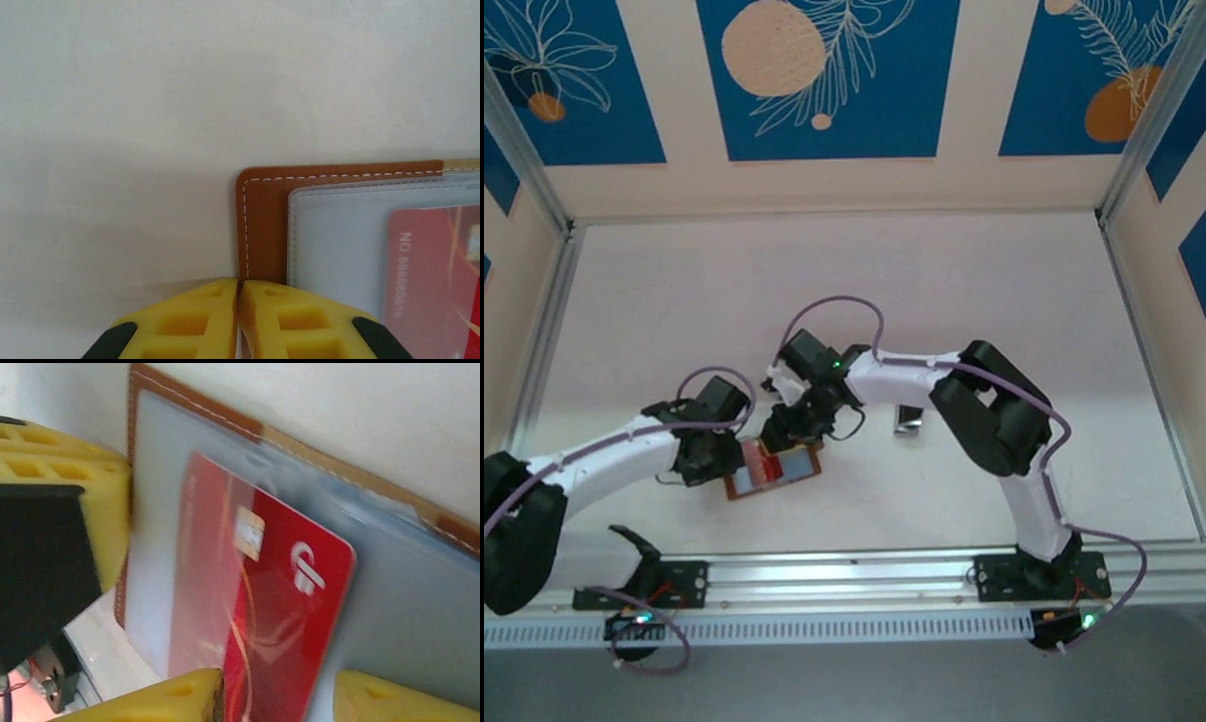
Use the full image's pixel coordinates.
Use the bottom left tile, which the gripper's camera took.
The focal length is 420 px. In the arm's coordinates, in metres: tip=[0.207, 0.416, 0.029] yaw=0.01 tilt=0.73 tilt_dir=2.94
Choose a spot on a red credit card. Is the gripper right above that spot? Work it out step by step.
Red credit card: pixel (277, 603)
Going straight down, the gripper lands at: (311, 665)
Error right in the image ≈ -0.011 m
Error up in the image ≈ 0.013 m
Image right, in the arm's axes = (cos(yaw), sin(yaw)) = (cos(0.01), sin(0.01)) = (1.000, 0.010)
Image up, in the arm's axes = (-sin(yaw), cos(yaw)) = (-0.010, 1.000)
Move = error right · image right + error up · image up = -0.011 · (1.000, 0.010) + 0.013 · (-0.010, 1.000) = (-0.011, 0.013) m
New position = tip + move = (0.207, 0.416) + (-0.011, 0.013) = (0.196, 0.429) m
Length of the move = √((-0.011)² + 0.013²) = 0.017 m
Lined up (within 0.02 m)? 0.017 < 0.02, so yes
